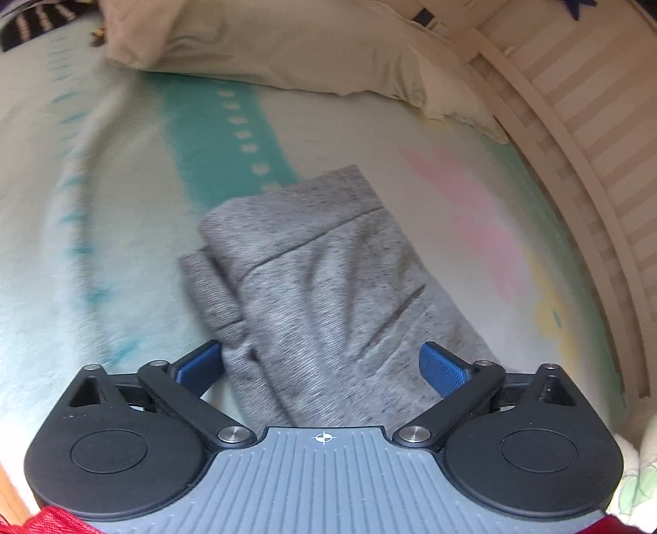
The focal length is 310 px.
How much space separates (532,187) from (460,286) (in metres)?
0.855

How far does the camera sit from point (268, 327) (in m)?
0.142

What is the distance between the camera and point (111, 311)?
0.124 meters

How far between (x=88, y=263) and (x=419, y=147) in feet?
1.464

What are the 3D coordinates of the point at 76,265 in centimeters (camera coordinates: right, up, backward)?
(-12.9, 0.8, -11.9)

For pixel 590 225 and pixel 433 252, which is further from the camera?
pixel 590 225

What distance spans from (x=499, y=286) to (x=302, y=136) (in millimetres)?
314

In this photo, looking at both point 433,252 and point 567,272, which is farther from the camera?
point 567,272

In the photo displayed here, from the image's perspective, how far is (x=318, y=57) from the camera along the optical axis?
28.3 centimetres

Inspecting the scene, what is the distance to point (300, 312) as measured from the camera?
0.491 ft

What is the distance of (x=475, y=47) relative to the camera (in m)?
0.841

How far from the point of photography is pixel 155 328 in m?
0.135

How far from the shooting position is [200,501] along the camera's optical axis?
4.3cm

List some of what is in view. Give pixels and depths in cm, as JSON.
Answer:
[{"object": "grey sweatpants", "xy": [329, 284], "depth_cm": 16.4}]

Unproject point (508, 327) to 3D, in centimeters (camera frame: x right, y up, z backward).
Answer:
(23.1, -5.9, -34.4)

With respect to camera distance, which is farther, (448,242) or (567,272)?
(567,272)

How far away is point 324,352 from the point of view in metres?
0.148

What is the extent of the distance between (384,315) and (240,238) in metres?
0.092
